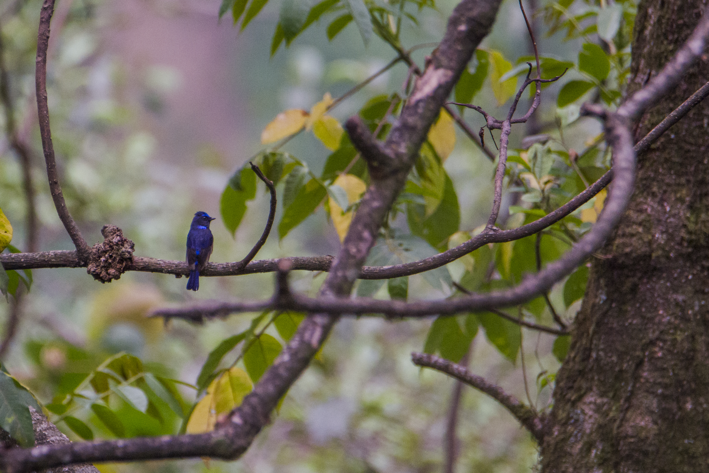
Which is the closer of the two, the horizontal branch at x=488, y=389 or the green leaf at x=437, y=218? Tell me briefly.
Answer:
The nearer one is the horizontal branch.
am i right that the spot at x=670, y=337 is further from camera than the blue bird at x=198, y=247
Yes or no?
Answer:
No
Which of these is closer to the viewer: the spot at x=682, y=225 or the yellow leaf at x=352, y=198? Tell me briefly.
Answer:
I'd say the spot at x=682, y=225.
how about the spot at x=660, y=190, is it farther than 3 m from the camera
Yes or no?
Answer:
No
The horizontal branch at x=488, y=389 is how far from the yellow leaf at x=352, y=198? Tell me briefly.
Answer:
Around 0.40 m.
distance from camera to the spot at x=629, y=268? Tell me briefly.
Answer:
It's about 1.25 m away.
